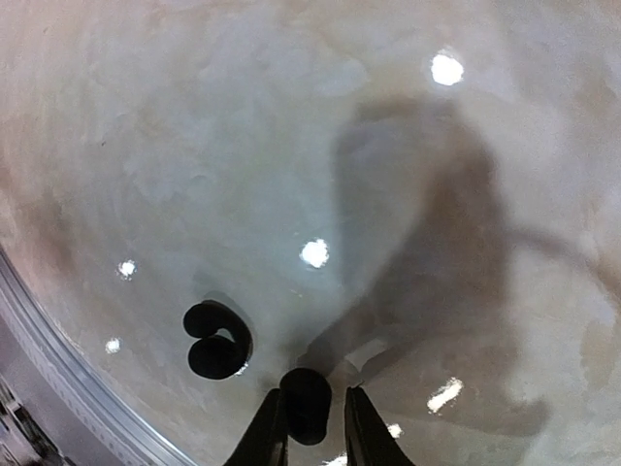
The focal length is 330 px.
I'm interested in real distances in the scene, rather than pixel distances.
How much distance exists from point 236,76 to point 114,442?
0.291 metres

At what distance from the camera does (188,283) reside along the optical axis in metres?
0.111

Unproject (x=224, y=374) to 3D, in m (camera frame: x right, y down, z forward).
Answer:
(-0.030, 0.049, 0.104)

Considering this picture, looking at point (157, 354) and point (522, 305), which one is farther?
point (157, 354)

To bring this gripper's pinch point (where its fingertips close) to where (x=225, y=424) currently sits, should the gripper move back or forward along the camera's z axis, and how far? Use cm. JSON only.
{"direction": "forward", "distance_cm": 3.9}

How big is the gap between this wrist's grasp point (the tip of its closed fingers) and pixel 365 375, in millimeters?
18

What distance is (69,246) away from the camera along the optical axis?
137mm

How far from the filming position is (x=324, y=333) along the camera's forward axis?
97mm

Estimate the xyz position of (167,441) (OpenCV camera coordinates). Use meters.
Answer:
(-0.090, 0.131, 0.165)

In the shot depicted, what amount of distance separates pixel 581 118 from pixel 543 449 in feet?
0.371

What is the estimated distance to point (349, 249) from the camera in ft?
0.285

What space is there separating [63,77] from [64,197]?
5.7 centimetres

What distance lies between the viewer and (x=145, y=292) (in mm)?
122

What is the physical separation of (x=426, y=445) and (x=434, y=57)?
0.123 m

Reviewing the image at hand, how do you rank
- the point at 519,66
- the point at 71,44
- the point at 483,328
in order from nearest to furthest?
the point at 519,66 → the point at 483,328 → the point at 71,44

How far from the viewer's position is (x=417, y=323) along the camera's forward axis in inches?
3.40

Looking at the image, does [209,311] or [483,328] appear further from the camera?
[209,311]

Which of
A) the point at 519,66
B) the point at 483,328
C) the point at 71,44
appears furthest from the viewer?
the point at 71,44

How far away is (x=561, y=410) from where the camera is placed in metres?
0.077

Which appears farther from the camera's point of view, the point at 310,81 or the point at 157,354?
the point at 157,354

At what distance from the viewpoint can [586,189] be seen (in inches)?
2.40

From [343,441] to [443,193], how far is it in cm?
9.9

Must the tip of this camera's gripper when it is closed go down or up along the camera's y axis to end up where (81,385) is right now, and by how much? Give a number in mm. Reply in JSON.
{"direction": "down", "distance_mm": 65}

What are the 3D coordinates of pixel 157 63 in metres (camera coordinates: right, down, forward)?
(-0.050, -0.054, 0.090)

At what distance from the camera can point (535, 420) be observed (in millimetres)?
82

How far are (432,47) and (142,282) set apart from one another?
129 mm

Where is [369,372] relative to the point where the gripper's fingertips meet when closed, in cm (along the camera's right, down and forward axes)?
(1.7, -0.9, 0.3)
